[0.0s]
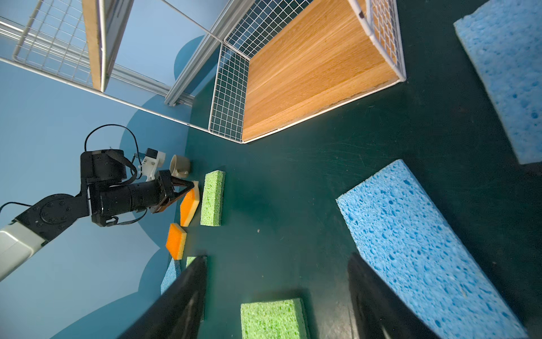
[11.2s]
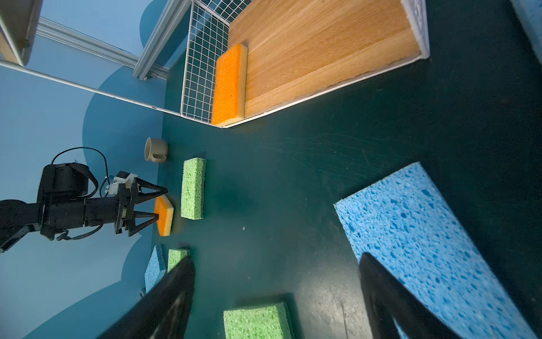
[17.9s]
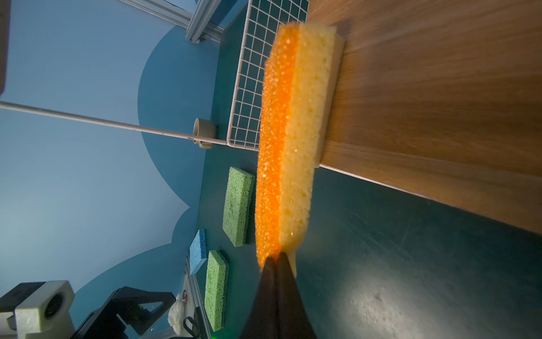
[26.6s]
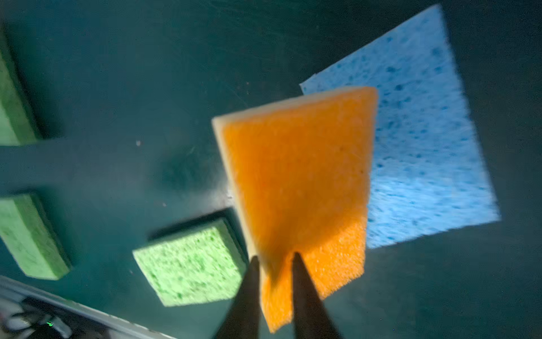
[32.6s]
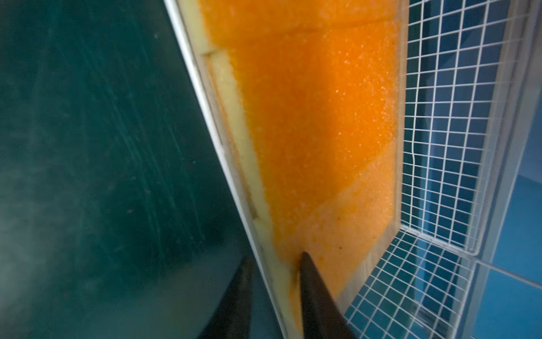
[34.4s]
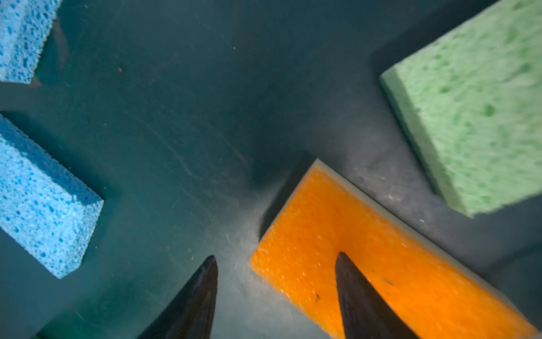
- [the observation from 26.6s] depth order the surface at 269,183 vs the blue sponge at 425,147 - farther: the blue sponge at 425,147
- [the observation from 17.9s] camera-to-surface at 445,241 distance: 11.5 cm
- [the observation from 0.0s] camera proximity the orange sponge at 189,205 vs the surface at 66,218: the surface at 66,218
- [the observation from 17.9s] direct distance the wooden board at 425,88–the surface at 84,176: 75.7 cm
